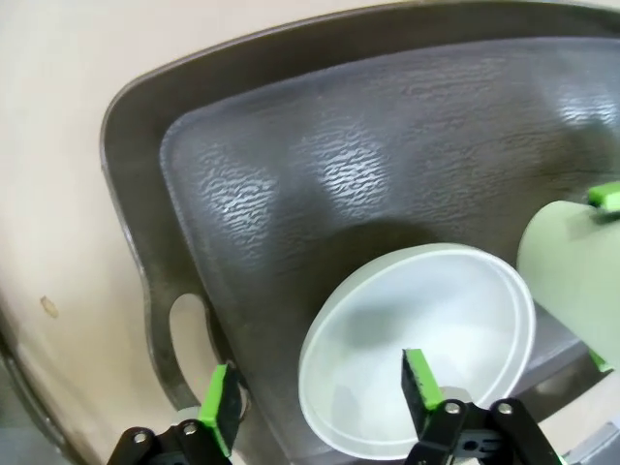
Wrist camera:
The distance from the bowl at (426, 328) to the point at (391, 387) is 4 centimeters.
The camera sees the bowl at (426, 328) at a depth of 18 centimeters.
Measured from the camera, the point at (150, 399) is 18 centimeters away.
The point at (253, 229) lies at roughly 16 centimeters from the camera.
The range from the camera to the point at (391, 387) is 18 centimeters.
